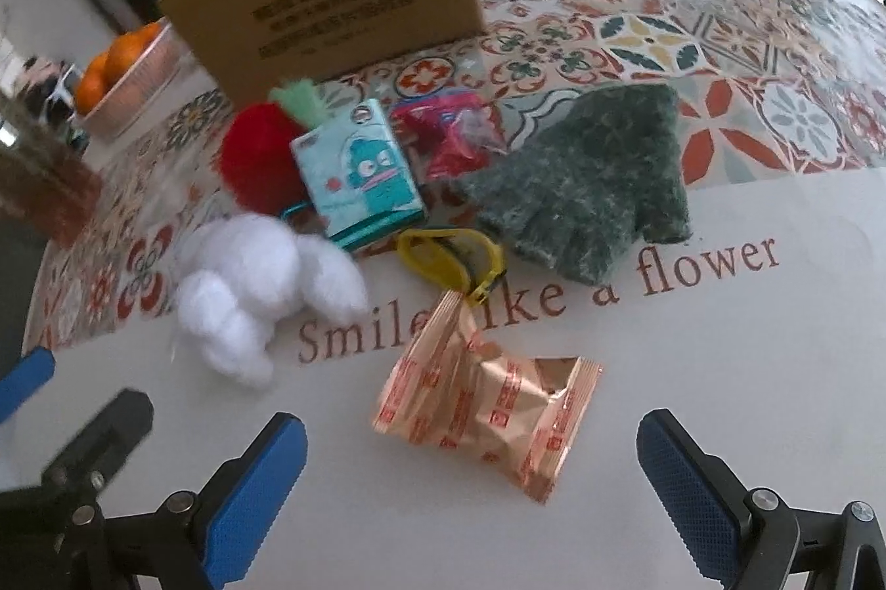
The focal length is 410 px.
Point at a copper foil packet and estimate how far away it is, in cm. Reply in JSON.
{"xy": [462, 395], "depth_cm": 15.5}
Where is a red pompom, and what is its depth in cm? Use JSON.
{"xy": [258, 167], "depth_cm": 20.5}
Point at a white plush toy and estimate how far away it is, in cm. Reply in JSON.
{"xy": [247, 270], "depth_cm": 17.7}
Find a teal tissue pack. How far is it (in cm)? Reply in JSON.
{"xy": [353, 164], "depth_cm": 19.3}
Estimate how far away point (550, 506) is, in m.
0.16
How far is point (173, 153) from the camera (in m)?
0.33
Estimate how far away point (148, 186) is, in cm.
32.2
